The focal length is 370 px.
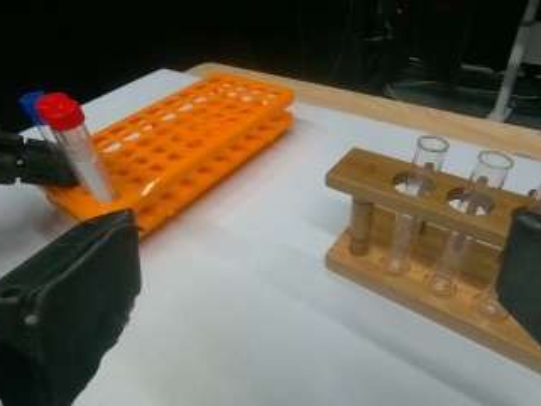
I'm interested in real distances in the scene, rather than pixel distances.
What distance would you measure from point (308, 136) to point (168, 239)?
7.66 inches

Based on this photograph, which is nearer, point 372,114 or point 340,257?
point 340,257

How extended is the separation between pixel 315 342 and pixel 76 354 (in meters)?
0.180

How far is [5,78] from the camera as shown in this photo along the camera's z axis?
0.965m

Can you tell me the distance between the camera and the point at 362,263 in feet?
0.812

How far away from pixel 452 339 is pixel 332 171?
12.3 centimetres

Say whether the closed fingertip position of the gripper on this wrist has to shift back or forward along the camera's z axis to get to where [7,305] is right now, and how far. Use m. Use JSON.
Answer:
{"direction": "back", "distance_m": 0.058}

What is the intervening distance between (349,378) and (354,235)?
8.6cm

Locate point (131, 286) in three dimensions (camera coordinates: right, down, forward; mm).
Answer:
(-30, 18, 80)

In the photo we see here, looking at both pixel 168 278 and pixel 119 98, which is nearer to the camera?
pixel 168 278

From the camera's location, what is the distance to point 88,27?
112.1 centimetres

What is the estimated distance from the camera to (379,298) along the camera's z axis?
9.53 inches

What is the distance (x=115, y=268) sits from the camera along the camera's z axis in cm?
7.5

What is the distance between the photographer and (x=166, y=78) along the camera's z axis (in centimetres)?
59.3

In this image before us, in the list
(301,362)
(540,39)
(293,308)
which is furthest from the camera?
(540,39)

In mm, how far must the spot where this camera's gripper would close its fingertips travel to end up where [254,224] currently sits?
200

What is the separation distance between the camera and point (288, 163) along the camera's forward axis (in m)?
0.374

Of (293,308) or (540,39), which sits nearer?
(293,308)

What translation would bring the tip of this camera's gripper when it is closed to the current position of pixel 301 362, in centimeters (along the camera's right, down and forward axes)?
(0.7, 8.6, 10.3)

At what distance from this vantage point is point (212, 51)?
5.264ft

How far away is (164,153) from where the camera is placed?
32.3 centimetres

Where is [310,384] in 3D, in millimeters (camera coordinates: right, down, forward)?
(22, 102, 205)

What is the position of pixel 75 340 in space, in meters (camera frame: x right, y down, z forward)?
(-0.034, 0.024, 0.064)

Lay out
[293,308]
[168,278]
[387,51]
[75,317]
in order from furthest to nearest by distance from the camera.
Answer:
1. [387,51]
2. [168,278]
3. [293,308]
4. [75,317]

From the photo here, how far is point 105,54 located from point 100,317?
4.361 ft

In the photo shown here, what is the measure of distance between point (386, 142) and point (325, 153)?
0.215 feet

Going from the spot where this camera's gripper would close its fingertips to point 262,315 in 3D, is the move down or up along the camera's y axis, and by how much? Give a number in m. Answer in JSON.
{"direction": "down", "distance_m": 0.066}
